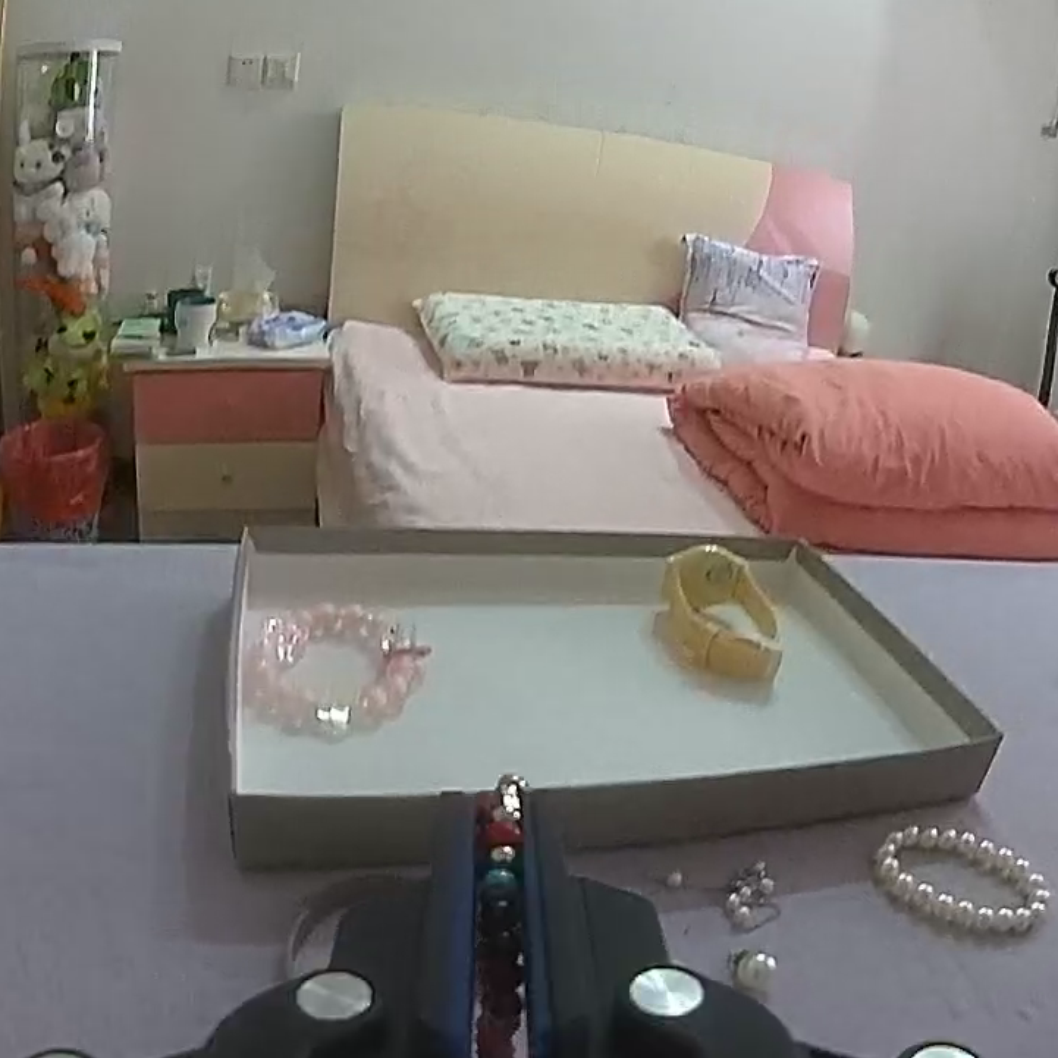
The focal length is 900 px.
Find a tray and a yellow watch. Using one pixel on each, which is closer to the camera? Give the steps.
Tray: at (553, 684), depth: about 42.1 cm
Yellow watch: at (700, 578), depth: about 48.2 cm
Compare the depths: 42.1 < 48.2
Closer to the camera: tray
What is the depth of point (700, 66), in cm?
211.0
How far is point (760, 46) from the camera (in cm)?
210.9
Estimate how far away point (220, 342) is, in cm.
195.7
